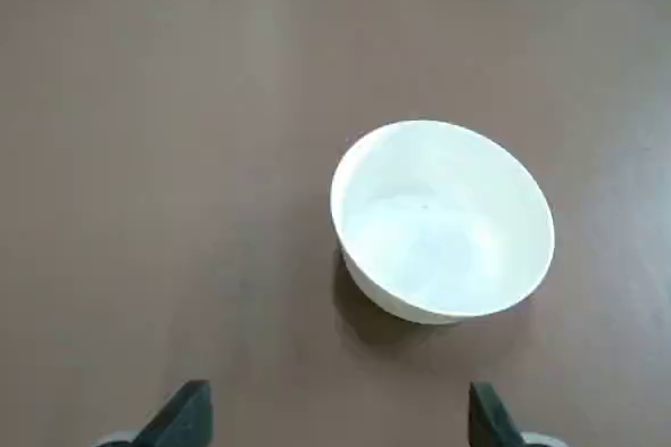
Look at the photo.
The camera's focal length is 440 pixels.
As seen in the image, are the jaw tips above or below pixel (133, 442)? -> above
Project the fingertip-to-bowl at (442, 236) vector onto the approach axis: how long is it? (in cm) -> 10.8
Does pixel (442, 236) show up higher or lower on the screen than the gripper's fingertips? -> higher
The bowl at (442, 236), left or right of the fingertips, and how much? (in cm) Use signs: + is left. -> -5.1
